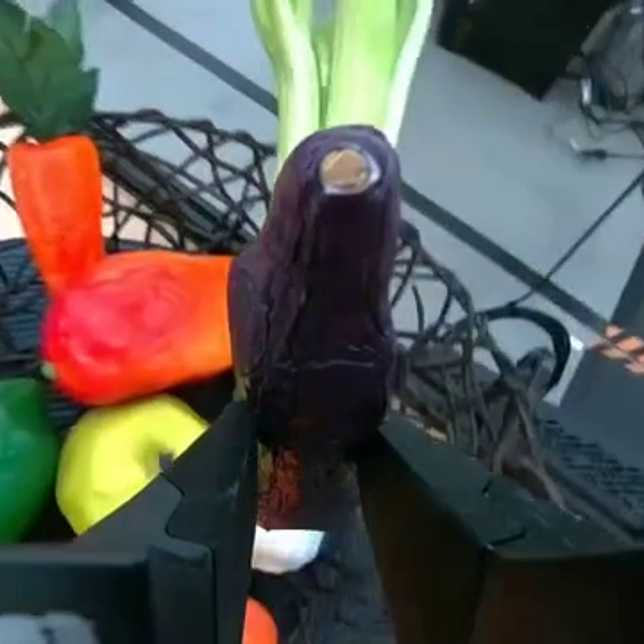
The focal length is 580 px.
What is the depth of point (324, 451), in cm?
9.9
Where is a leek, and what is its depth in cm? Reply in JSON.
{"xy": [346, 56], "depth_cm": 23.0}
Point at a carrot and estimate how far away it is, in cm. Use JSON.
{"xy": [27, 45], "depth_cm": 21.6}
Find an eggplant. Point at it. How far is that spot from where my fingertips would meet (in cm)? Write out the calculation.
Where the fingertips would meet: at (303, 423), depth ~ 10.9 cm
Eggplant: at (310, 274), depth ~ 7.9 cm
Forward = object depth - fingertip depth = 7.9 - 10.9 = -3.0 cm
Right of the fingertips ~ -0.2 cm
Down from the fingertips ~ -2.5 cm
Distance = sqrt(forward**2 + right**2 + down**2) = sqrt((-3.0)**2 + (-0.2)**2 + (-2.5)**2) = 3.9 cm
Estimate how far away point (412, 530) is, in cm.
7.6
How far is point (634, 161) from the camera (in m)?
2.043
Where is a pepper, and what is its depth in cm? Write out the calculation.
Position in the image: (135, 324)
Edge pixels: (135, 253), (135, 396)
Apparent span = 396 - 253 = 143 px
Real span ~ 5.7 cm
Distance = focal length * real span / apparent span = 580 * 5.7 / 143 = 23.1 cm
